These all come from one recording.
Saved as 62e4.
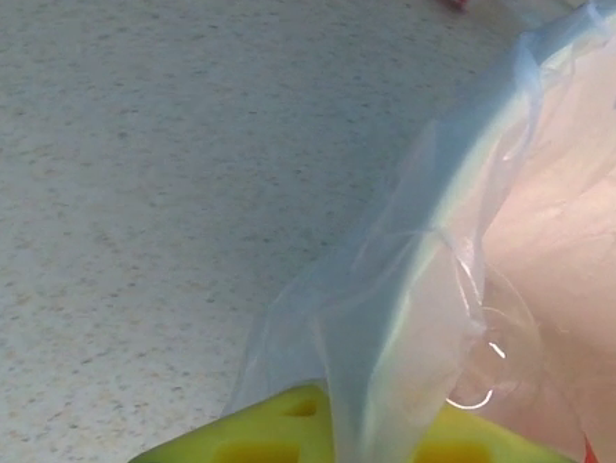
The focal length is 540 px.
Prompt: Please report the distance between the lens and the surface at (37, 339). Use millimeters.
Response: Maybe 354 mm.

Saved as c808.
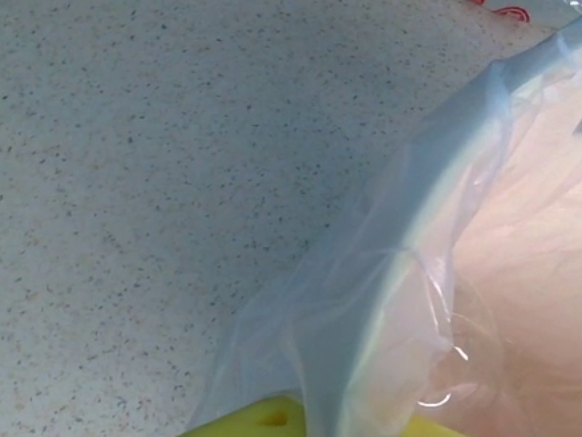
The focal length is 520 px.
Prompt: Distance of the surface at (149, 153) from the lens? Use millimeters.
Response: It's roughly 393 mm from the lens.

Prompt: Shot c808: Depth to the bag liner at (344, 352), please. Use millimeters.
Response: Depth: 73 mm.

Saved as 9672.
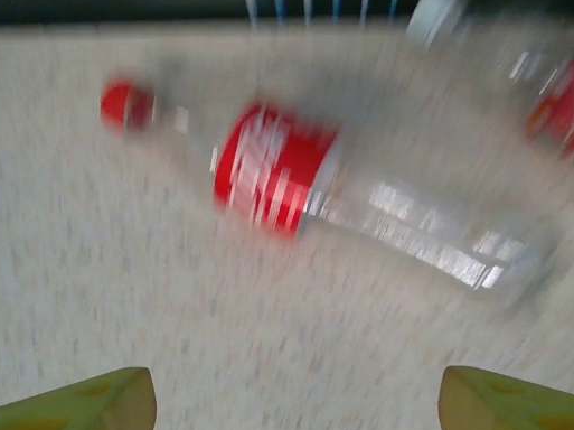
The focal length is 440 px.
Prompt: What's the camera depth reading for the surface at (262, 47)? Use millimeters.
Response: I'd say 285 mm.

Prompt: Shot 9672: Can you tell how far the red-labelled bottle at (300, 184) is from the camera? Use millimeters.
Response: Around 193 mm.

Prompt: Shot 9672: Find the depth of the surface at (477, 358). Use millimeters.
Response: Roughly 226 mm.

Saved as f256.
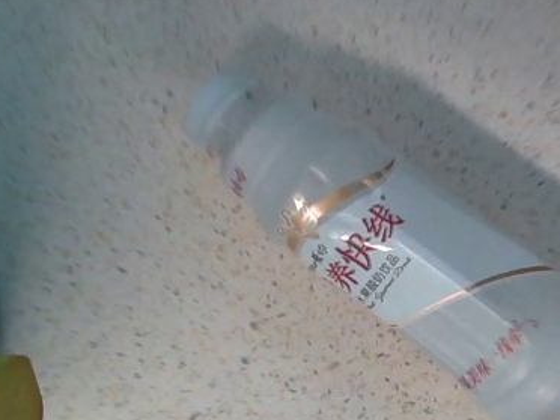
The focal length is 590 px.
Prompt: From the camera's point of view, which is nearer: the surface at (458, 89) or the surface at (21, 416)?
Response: the surface at (21, 416)

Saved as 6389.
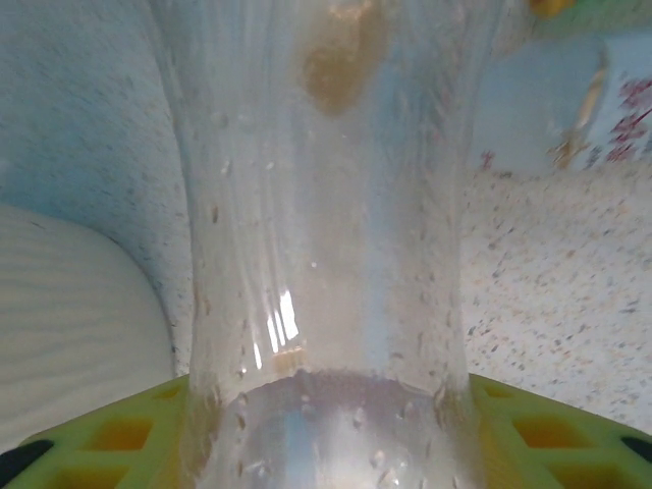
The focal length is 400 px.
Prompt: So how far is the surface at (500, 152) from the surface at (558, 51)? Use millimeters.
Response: I'd say 50 mm.

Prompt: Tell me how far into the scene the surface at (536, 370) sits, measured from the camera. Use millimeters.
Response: That's 228 mm.

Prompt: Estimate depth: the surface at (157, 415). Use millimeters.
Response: Depth: 71 mm.

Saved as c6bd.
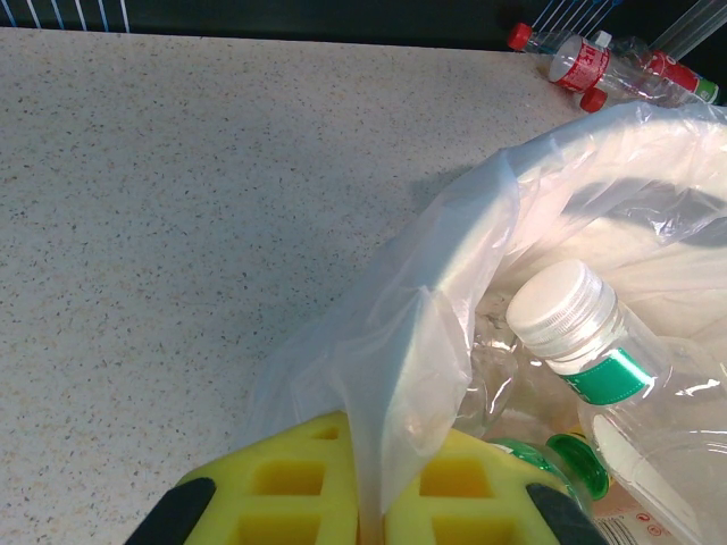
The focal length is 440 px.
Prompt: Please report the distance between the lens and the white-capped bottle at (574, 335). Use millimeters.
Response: 157 mm or so.

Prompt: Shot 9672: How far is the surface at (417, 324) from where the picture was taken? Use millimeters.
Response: Close to 233 mm.

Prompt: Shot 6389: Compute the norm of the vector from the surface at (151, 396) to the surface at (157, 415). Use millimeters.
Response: Straight line: 9 mm.

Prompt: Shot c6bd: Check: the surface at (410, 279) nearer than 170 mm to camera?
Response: Yes.

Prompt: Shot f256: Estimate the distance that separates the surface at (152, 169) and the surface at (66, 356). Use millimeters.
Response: It comes to 103 mm.

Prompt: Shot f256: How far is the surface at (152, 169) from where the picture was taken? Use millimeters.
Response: 314 mm.

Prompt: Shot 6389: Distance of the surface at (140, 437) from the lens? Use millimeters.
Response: About 70 mm from the camera.

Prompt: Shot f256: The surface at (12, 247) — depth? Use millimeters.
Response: It's roughly 319 mm from the lens.

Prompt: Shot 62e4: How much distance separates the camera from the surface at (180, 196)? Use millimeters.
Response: 389 mm.

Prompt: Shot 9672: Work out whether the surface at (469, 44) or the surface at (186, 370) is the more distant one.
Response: The more distant is the surface at (469, 44).

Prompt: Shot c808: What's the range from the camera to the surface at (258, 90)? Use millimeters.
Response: Approximately 426 mm.

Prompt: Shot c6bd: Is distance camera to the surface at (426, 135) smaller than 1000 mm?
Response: Yes.

